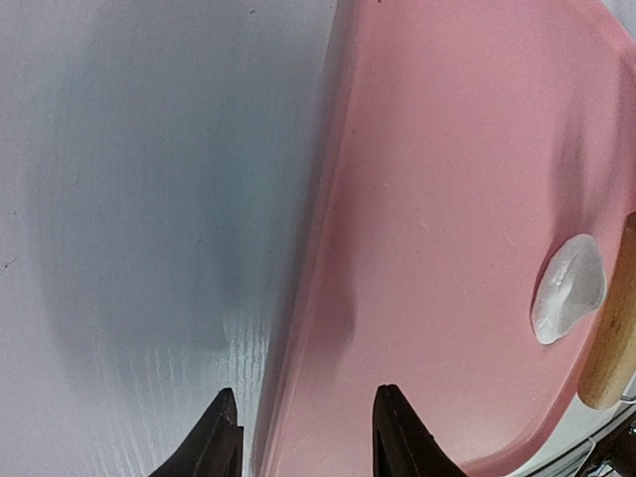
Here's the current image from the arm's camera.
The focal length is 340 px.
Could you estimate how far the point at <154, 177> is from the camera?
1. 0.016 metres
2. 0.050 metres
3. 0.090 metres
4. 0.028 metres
3
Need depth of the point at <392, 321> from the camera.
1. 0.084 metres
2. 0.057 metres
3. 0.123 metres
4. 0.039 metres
3
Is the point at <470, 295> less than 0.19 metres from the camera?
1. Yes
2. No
1
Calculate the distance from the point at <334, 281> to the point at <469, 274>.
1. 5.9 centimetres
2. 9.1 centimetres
1
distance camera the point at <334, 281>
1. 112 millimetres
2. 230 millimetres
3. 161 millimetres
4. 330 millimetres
1
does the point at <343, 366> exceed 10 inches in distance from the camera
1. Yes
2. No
2
